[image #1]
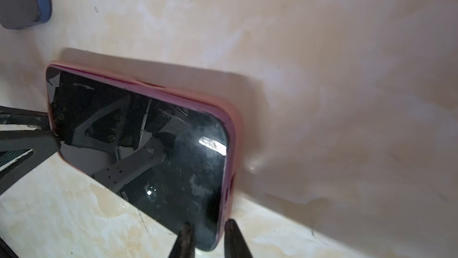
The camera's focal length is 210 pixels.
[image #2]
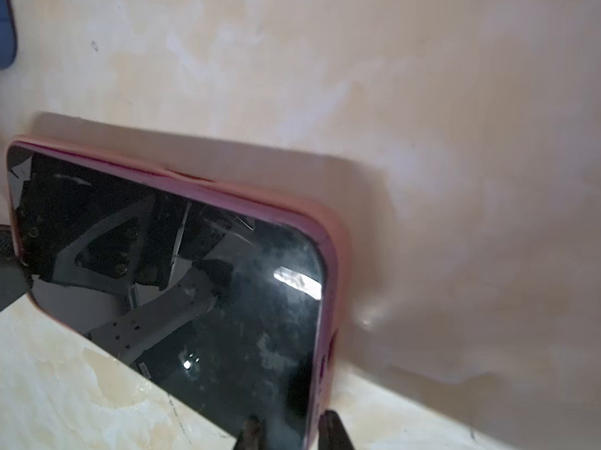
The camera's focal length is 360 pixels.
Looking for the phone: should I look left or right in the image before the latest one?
left
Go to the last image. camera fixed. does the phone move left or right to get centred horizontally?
right
